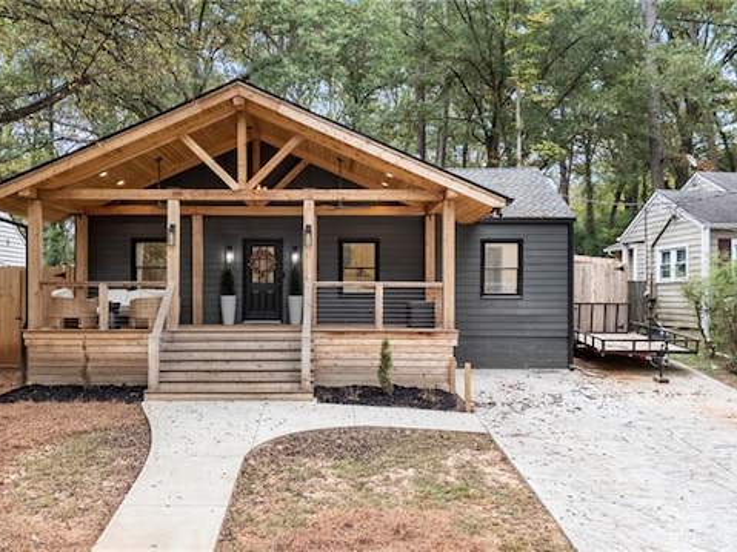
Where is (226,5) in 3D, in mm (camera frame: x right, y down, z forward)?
(-2948, -5630, 11919)

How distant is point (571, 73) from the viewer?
23559 millimetres

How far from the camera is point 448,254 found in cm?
936

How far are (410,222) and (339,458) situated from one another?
726 centimetres

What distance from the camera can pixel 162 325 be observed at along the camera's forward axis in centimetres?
868

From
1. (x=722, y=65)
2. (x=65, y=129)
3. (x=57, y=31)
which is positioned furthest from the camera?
(x=722, y=65)

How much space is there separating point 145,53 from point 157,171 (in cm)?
306

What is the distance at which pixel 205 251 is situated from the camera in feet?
39.5

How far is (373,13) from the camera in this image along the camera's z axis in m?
20.6

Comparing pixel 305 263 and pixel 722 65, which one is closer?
pixel 305 263

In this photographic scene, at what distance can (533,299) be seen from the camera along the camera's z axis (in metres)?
12.2

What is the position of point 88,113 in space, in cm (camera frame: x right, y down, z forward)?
(-462, -269, 927)

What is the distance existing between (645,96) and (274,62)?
1466cm

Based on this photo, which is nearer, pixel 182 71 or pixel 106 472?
pixel 106 472

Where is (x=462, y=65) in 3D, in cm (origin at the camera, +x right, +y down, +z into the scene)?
(369, -839, 2361)

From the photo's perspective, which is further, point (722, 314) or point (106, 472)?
point (722, 314)

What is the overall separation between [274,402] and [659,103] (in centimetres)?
2188

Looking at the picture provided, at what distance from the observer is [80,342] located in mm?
8846

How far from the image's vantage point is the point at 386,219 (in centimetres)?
1232

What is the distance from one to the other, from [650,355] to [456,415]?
5857mm

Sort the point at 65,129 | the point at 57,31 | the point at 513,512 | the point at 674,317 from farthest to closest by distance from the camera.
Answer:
the point at 65,129 → the point at 674,317 → the point at 57,31 → the point at 513,512

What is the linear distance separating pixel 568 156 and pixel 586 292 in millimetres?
13642

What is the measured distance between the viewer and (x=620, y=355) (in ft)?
43.9
